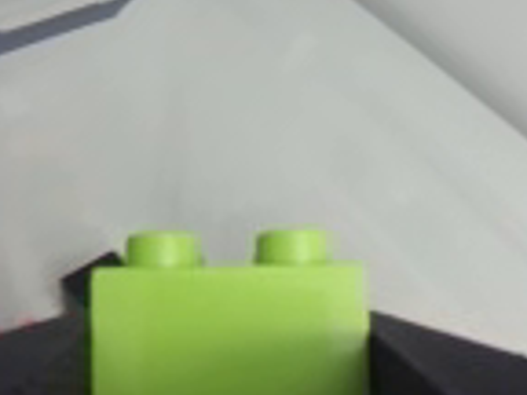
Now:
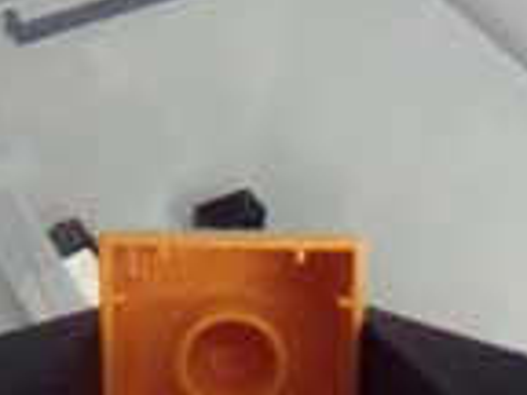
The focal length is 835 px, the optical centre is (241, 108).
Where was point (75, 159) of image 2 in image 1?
out of view
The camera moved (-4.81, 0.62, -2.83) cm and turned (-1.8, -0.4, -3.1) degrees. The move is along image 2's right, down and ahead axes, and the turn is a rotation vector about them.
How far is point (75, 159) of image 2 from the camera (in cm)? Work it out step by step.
Match in image 1: out of view, so can't triangulate
Estimated depth ~ 35.0 cm
